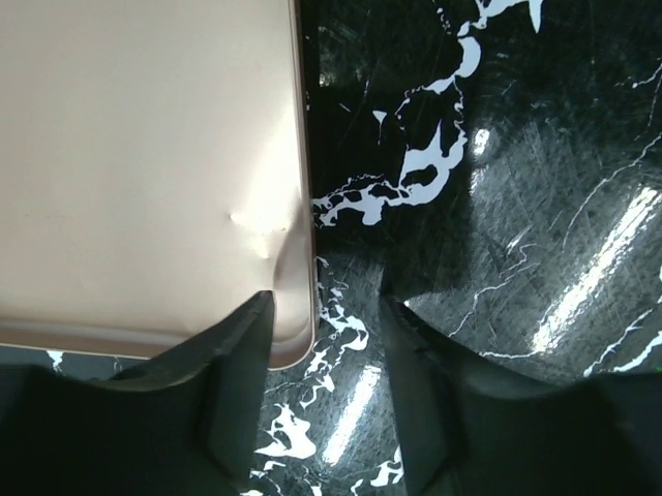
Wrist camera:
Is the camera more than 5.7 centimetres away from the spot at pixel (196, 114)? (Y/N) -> Y
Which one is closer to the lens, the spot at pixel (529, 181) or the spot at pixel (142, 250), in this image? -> the spot at pixel (529, 181)
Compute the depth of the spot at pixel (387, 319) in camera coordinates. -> 12.6 centimetres
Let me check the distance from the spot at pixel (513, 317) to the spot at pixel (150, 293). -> 14.6 centimetres
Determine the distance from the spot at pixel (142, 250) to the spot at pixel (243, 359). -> 9.9 centimetres
